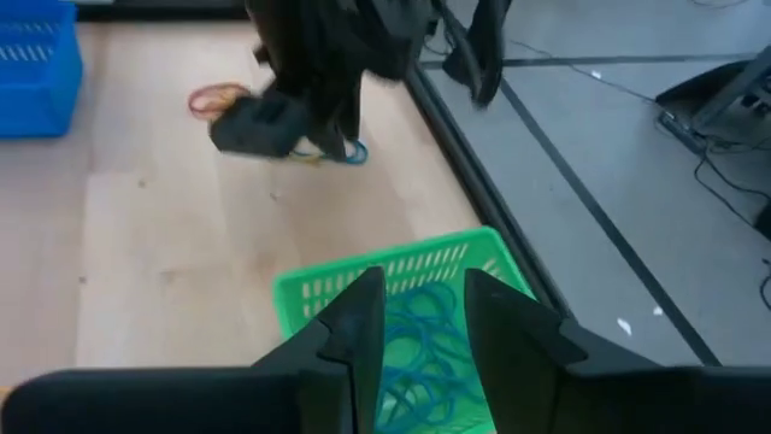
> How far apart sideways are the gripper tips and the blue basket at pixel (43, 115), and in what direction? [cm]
26.7 centimetres to the left
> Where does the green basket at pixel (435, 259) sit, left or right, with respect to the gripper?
right
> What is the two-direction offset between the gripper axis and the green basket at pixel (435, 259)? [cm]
2.2 centimetres to the right / 6.7 centimetres down
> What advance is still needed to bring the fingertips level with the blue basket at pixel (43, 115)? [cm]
about 20.1 centimetres
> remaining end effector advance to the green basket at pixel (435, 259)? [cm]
about 14.9 centimetres
